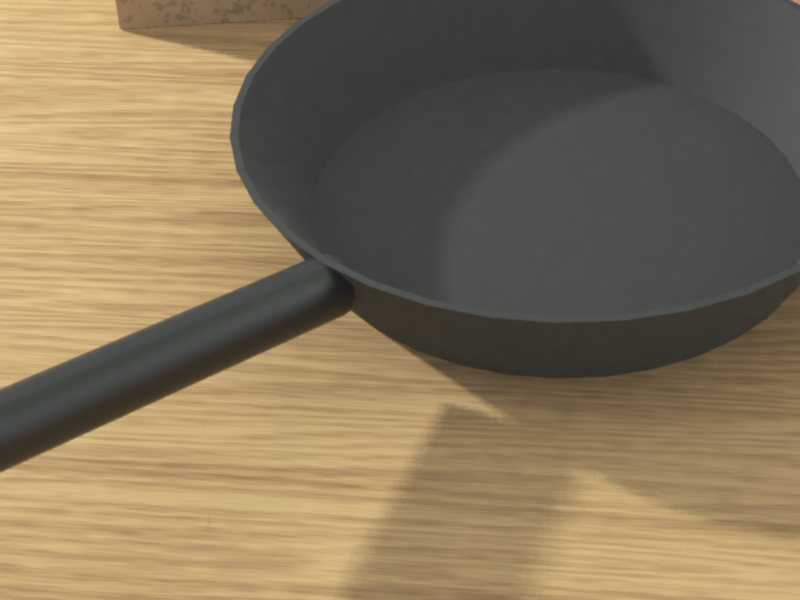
how far away is the point at (299,172) from the camera in this shot
Measure in centimetres.
=> 68.0
i need the depth for the point at (770,303)
Measure in centimetres.
=> 59.4
what's the real distance the point at (522,360) to the point at (186,350)
Measure in centimetres.
=> 11.7
So how far away from us is the point at (542,555) in this picture? Measure in centimetres.
=> 54.3
how far the point at (299,172) from the point at (407,265)
Measure in centimetres.
=> 6.3
